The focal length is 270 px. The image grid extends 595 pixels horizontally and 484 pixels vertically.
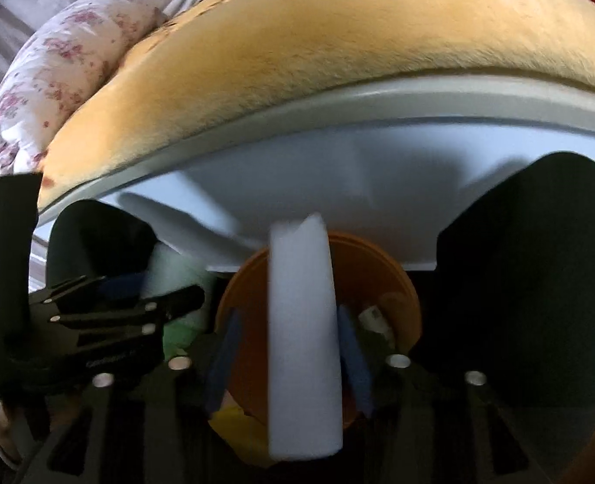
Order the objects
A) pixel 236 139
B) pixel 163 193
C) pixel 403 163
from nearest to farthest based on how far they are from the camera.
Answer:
1. pixel 236 139
2. pixel 403 163
3. pixel 163 193

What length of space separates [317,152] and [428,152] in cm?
9.2

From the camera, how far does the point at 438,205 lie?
25.6cm

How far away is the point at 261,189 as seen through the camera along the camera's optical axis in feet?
0.901

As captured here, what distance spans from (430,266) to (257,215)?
29.4cm

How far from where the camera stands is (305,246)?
0.117 metres

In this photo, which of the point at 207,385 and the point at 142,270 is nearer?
the point at 207,385

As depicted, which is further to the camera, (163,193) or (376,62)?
(163,193)

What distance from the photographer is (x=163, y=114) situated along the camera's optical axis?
15.3 centimetres

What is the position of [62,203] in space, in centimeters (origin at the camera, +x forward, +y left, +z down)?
(27.7, 34.6, -6.0)

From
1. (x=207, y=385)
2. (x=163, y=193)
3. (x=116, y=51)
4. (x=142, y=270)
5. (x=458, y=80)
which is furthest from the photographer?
(x=116, y=51)

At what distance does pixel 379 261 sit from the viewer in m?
0.287

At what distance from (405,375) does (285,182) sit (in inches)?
8.67

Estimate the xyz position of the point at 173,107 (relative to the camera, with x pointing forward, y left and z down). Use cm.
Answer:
(14.8, 8.2, -9.0)

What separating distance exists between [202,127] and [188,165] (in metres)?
0.090

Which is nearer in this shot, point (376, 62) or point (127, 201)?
point (376, 62)

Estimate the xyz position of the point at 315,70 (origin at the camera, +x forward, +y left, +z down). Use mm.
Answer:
(119, -10, -90)

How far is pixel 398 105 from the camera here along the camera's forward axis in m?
0.136

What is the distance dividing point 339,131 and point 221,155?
0.357 feet

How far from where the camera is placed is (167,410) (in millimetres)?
53

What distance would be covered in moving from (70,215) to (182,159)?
161 millimetres

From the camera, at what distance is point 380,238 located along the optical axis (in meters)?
0.349

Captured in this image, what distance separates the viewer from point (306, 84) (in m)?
0.127
